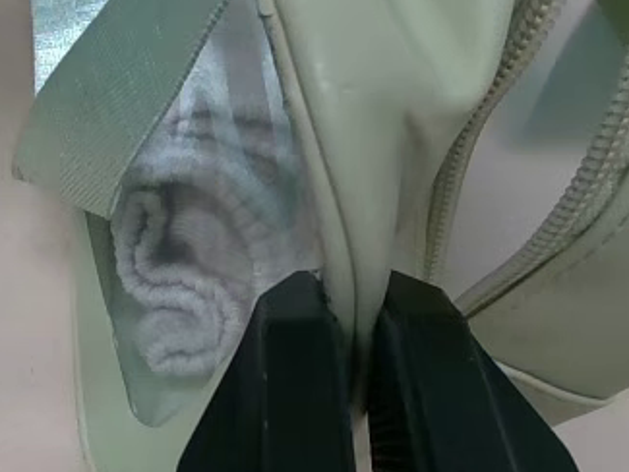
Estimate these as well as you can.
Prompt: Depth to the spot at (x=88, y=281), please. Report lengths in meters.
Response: 0.202 meters

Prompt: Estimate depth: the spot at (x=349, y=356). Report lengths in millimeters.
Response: 86 millimeters

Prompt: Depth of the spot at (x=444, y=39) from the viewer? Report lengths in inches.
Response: 3.5 inches

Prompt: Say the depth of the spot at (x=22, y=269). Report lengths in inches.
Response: 7.9 inches

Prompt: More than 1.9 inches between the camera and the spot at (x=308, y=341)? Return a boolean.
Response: true

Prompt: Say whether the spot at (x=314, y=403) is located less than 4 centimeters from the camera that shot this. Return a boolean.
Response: false

